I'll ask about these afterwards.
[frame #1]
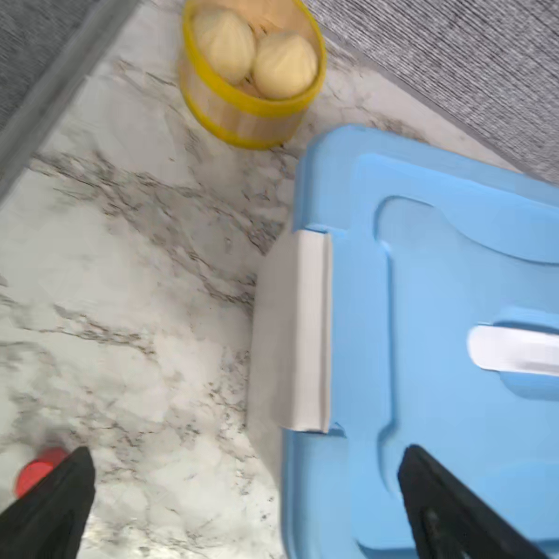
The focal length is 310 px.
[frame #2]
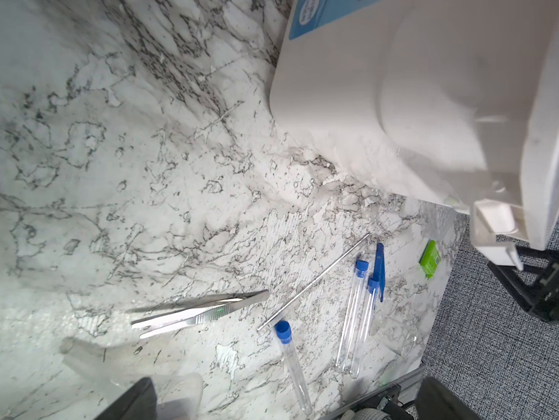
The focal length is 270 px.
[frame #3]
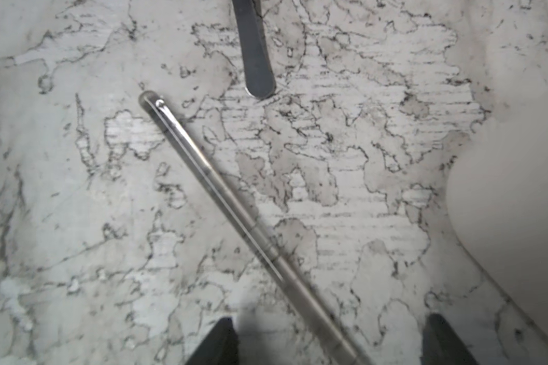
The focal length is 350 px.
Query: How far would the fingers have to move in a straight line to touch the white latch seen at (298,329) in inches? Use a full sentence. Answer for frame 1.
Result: The Euclidean distance from the gripper fingertips to the white latch seen at (298,329) is 2.9 in.
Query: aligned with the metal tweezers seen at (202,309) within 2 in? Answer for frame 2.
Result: no
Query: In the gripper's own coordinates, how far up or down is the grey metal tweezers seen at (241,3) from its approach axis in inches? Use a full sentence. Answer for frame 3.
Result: In the tool frame, the up-or-down offset from the tool line to the grey metal tweezers seen at (241,3) is 2.8 in up.
